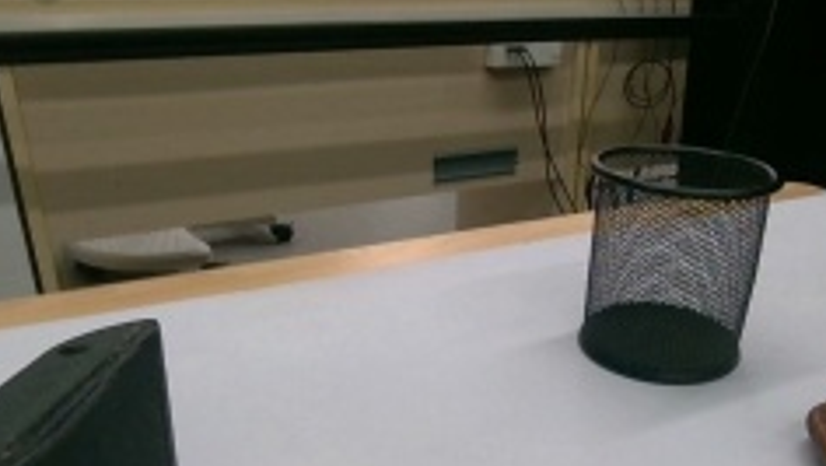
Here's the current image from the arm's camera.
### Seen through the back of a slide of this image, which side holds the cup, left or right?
Left.

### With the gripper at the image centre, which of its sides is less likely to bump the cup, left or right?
Left.

